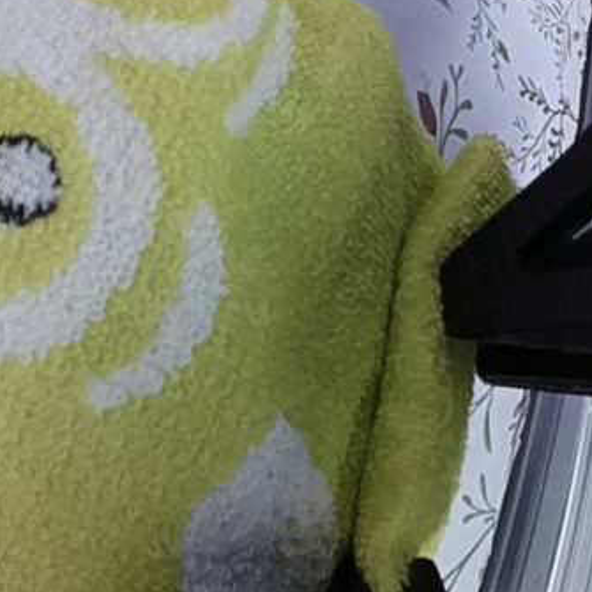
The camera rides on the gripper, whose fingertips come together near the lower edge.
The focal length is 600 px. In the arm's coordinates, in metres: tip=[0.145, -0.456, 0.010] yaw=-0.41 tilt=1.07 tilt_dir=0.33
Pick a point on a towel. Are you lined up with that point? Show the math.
Towel: at (147, 379)
Going straight down, the gripper lands at: (385, 582)
Gap right in the picture ≈ -0.047 m
Gap up in the picture ≈ 0.034 m
Picture right, in the arm's axes = (cos(yaw), sin(yaw)) = (cos(-0.41), sin(-0.41)) = (0.917, -0.399)
Picture up, in the arm's axes = (-sin(yaw), cos(yaw)) = (0.399, 0.917)
Move = gap right × picture right + gap up × picture up = -0.047 × (0.917, -0.399) + 0.034 × (0.399, 0.917) = (-0.030, 0.050) m
Target = tip + move = (0.145, -0.456) + (-0.030, 0.050) = (0.115, -0.406) m
Distance to move = √((-0.030)² + 0.050²) = 0.058 m
Lined up (within 0.02 m)? 0.058 ≥ 0.02, so no
